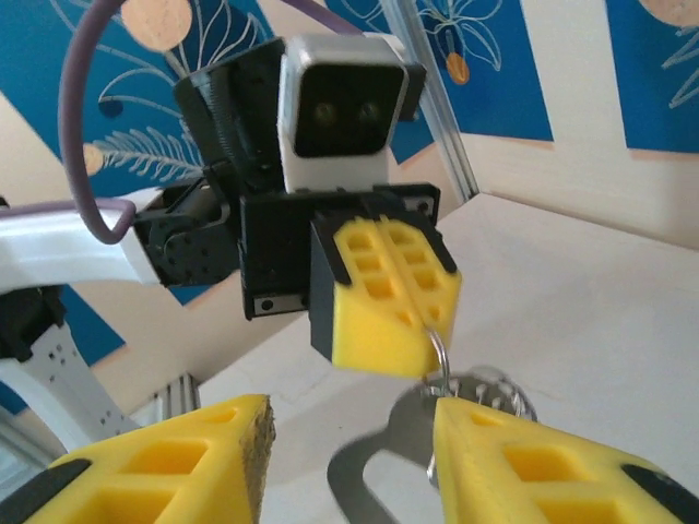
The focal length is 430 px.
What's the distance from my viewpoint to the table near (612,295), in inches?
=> 21.8in
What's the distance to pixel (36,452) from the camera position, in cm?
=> 74.3cm
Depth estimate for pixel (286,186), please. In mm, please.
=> 195mm
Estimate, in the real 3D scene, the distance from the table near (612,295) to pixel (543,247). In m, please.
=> 0.155m
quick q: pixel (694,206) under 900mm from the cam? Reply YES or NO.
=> YES
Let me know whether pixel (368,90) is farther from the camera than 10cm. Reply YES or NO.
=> YES
